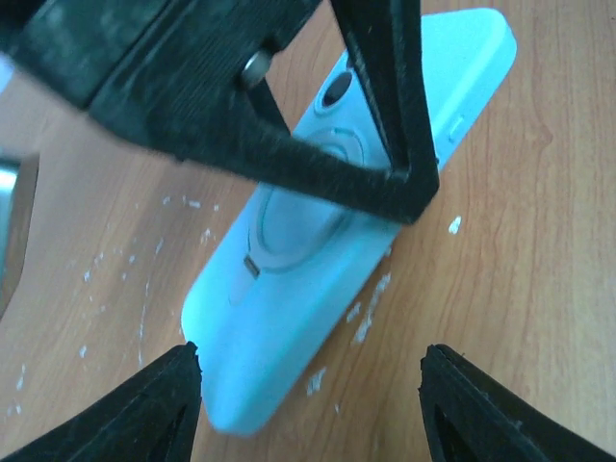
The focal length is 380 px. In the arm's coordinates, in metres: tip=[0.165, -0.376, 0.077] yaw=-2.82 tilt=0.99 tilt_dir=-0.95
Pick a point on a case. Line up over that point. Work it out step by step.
Case: pixel (279, 327)
Spot straight below the gripper: (382, 393)
Gap right in the image ≈ -0.013 m
Gap up in the image ≈ 0.013 m
Image right, in the arm's axes = (cos(yaw), sin(yaw)) = (cos(-2.82), sin(-2.82)) = (-0.949, -0.316)
Image up, in the arm's axes = (-sin(yaw), cos(yaw)) = (0.316, -0.949)
Move = gap right × image right + gap up × image up = -0.013 × (-0.949, -0.316) + 0.013 × (0.316, -0.949) = (0.016, -0.008) m
Goal = tip + move = (0.165, -0.376) + (0.016, -0.008) = (0.181, -0.384) m
Length of the move = √(0.016² + (-0.008)²) = 0.018 m
Lined up before moving (within 0.02 m)? 0.018 < 0.02, so yes
